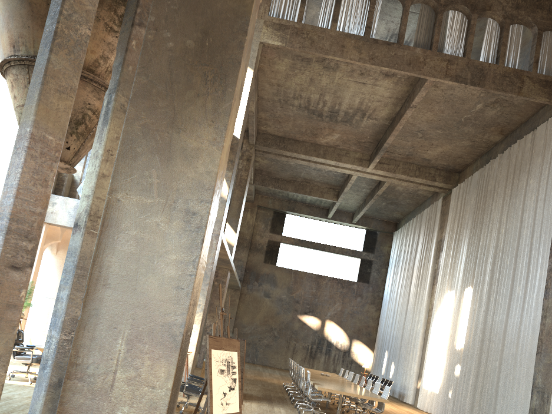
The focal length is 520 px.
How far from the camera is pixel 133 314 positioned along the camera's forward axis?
525 cm

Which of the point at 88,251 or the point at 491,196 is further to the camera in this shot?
the point at 491,196

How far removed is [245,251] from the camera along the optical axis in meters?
28.9

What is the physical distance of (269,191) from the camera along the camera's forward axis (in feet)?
94.1

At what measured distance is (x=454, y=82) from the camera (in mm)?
13622

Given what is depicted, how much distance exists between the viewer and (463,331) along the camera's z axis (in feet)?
52.4

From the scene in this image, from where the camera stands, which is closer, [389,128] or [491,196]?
[491,196]

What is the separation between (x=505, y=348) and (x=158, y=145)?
11.3 m

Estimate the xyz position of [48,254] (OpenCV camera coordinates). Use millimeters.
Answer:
(-20007, 4149, 45566)

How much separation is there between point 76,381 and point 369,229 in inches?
1018

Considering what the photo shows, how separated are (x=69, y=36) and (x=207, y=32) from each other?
1486 millimetres

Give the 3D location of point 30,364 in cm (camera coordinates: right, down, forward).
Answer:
(-448, 286, 918)

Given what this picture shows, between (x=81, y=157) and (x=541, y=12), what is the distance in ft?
40.0

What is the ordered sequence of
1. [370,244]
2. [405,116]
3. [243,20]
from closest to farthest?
[243,20]
[405,116]
[370,244]

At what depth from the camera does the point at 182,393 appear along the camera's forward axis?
11.3 m

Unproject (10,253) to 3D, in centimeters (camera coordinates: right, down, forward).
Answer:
(-238, 42, 467)

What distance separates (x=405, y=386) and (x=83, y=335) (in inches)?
710

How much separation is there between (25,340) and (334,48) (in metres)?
40.7

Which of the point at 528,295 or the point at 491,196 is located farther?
the point at 491,196

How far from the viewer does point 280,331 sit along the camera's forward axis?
28.2 m

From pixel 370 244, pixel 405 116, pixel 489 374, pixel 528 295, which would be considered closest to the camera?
pixel 528 295

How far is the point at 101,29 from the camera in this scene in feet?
26.1

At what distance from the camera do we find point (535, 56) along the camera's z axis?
45.5 ft
